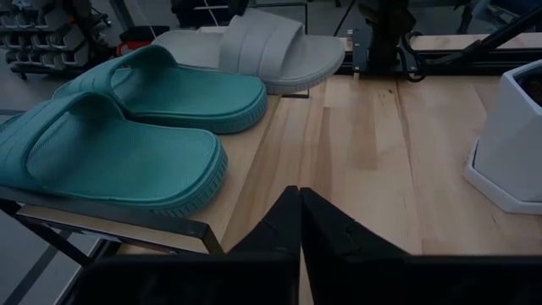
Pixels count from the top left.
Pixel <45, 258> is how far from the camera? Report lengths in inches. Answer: ~53.6 in
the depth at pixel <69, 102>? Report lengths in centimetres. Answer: ~23.4 cm
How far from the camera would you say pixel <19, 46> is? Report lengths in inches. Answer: ~101.9 in
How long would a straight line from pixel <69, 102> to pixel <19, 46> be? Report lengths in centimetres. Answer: ~339.2 cm
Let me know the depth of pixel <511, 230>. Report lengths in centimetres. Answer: ~32.6 cm
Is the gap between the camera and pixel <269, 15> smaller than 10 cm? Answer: no
